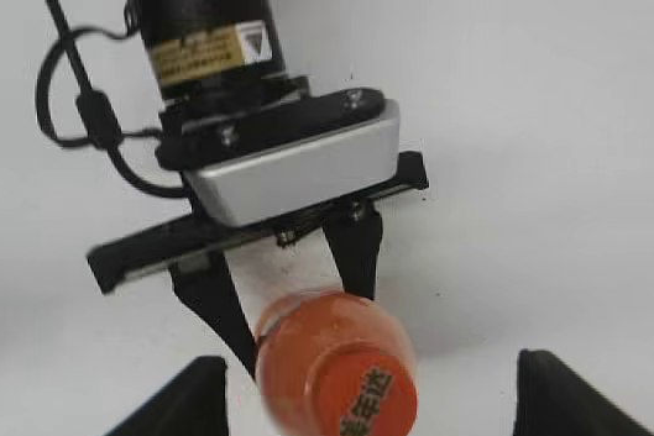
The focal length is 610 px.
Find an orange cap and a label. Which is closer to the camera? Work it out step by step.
Orange cap: pixel (364, 395), depth ~ 16.9 cm
Label: pixel (197, 56), depth ~ 24.4 cm
Comparison: 16.9 < 24.4
Closer to the camera: orange cap
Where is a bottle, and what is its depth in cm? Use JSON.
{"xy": [336, 358], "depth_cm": 17.8}
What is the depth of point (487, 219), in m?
0.436
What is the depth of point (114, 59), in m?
0.378
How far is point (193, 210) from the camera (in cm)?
26.3
